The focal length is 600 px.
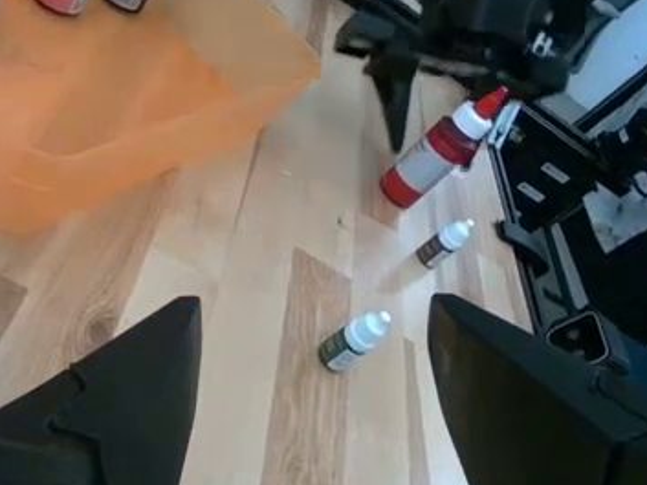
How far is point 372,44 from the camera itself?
0.462 m

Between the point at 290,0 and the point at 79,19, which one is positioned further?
the point at 290,0

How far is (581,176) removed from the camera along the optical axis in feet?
2.913

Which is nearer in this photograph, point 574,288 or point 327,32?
point 327,32

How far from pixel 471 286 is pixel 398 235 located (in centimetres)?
7.8

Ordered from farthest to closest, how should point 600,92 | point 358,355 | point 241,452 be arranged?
point 600,92
point 358,355
point 241,452

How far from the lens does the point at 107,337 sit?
0.891 feet

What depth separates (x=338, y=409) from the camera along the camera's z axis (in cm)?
33.5

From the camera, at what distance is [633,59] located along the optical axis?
3.446 meters

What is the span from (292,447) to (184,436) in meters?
0.221

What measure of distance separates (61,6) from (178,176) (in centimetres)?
14.4

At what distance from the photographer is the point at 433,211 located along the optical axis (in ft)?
1.776

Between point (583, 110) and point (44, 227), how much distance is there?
3775 mm

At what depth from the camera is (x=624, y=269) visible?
255.3cm

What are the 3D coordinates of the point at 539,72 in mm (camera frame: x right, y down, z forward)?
(173, -138, 491)

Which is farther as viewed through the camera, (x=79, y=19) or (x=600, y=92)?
(x=600, y=92)

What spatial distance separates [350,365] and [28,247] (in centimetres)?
19.4

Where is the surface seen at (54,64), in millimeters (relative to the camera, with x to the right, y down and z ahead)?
(-169, -112, 354)

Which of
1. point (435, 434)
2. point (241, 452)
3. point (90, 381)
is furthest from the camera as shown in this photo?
point (435, 434)

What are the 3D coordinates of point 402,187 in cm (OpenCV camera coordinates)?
(6.4, -4.6, 50.1)

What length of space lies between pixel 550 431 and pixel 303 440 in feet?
0.830

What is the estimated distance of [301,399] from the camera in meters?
0.323

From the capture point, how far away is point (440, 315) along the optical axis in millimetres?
103
